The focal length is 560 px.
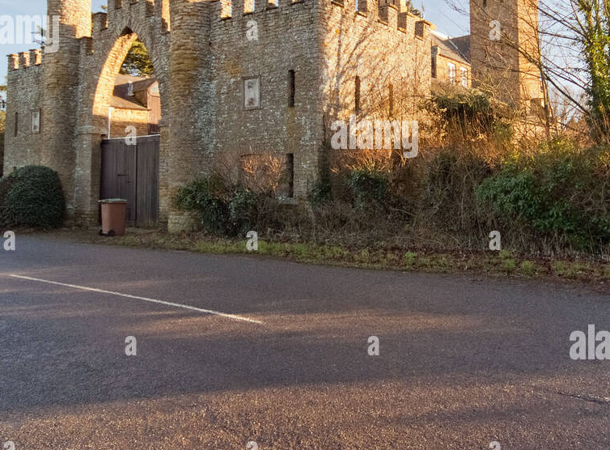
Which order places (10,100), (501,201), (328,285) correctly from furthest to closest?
(10,100) → (501,201) → (328,285)

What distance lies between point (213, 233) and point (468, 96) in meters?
8.78

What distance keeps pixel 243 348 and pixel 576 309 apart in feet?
14.2

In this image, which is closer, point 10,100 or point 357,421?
point 357,421

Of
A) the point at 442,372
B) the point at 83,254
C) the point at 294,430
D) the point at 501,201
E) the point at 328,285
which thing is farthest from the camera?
the point at 83,254

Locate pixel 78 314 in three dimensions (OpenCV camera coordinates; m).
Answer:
(-2.83, 1.11, 7.66)

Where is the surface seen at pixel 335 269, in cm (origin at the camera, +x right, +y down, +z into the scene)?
(64, 88, 1122)

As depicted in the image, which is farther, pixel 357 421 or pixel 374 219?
pixel 374 219

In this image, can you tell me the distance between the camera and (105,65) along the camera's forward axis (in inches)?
937

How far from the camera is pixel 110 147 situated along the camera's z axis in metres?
24.2

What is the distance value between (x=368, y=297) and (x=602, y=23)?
10.0 meters

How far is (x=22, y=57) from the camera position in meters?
27.6

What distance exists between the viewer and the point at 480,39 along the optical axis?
1516cm

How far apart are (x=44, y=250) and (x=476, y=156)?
11542 mm

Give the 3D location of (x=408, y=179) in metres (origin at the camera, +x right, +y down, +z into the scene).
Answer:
(2.83, -1.24, 14.75)

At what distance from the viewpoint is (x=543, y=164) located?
37.9 ft

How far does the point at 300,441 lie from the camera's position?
12.0 ft

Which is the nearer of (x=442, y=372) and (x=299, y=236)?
(x=442, y=372)

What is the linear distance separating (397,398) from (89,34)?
25.4m

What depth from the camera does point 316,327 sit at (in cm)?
653

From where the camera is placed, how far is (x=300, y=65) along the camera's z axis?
17726 millimetres

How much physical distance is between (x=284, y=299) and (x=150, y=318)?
1833 millimetres

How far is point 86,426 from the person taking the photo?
4127 mm
